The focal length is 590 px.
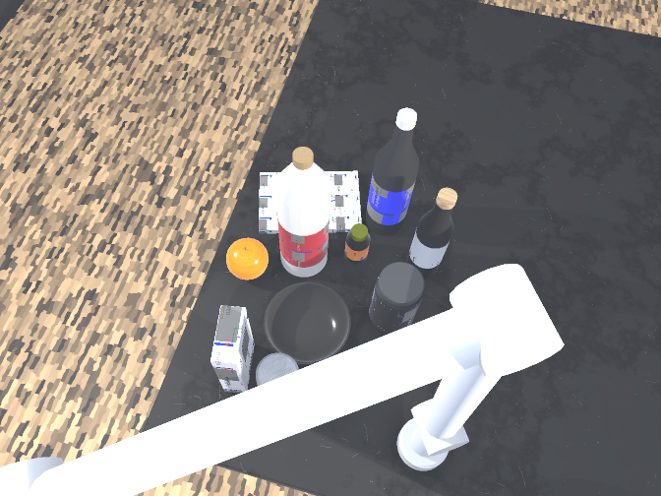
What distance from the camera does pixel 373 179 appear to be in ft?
3.355

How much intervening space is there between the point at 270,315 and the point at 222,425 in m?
0.568

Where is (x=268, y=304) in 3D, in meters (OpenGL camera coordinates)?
(-0.114, -0.103, -1.061)

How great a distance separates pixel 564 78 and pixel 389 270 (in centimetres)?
73.2

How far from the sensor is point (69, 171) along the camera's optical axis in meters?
2.320

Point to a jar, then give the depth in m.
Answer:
(396, 296), 0.926 m

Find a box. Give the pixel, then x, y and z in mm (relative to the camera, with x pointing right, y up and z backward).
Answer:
(233, 348), at (-141, -146, -846)

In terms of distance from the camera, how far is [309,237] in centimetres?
96.1

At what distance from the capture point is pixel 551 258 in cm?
112.7

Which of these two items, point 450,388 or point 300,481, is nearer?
point 450,388

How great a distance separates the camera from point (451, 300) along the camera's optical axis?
0.451m

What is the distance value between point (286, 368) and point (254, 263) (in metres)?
0.226

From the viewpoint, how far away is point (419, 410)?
0.809 m

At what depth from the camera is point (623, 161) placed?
1244mm

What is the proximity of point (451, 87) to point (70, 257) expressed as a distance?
1528 mm

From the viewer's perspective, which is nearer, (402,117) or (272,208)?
(402,117)

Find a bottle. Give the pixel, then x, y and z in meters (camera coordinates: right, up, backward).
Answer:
(433, 234), at (0.168, 0.022, -0.968)

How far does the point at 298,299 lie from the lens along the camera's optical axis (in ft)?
3.452

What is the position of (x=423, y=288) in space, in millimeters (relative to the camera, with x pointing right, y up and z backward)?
(147, -65, -935)

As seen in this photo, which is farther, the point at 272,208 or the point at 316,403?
the point at 272,208
